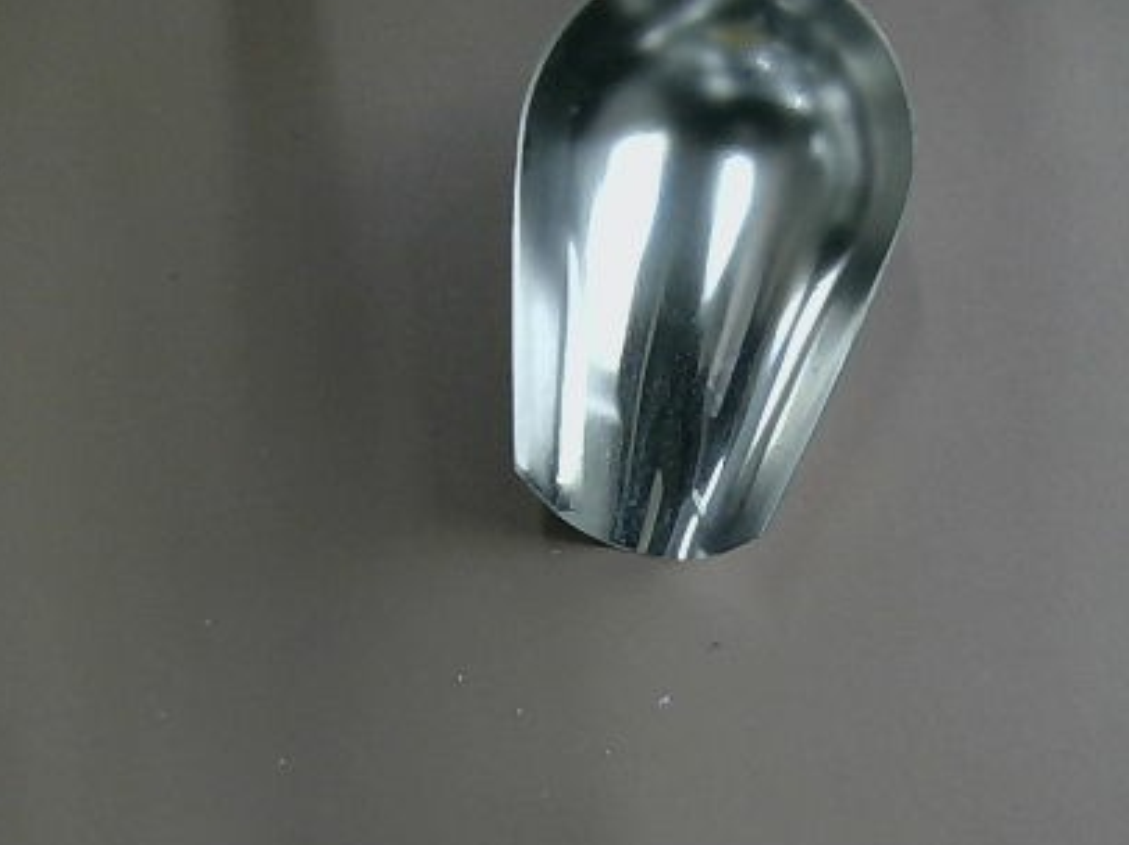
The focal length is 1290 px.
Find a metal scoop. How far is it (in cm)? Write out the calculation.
Position in the image: (699, 262)
Opposite edges: (511, 251), (884, 261)
Span in pixels = √((884 − 511)² + (261 − 251)²) = 373 px
Actual span ≈ 9.2 cm
Distance from the camera = focal length × actual span ÷ span in pixels = 1290 × 9.2 ÷ 373 = 31.8 cm
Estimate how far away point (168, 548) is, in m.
0.35
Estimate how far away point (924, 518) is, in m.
0.34
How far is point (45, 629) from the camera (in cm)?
35.5
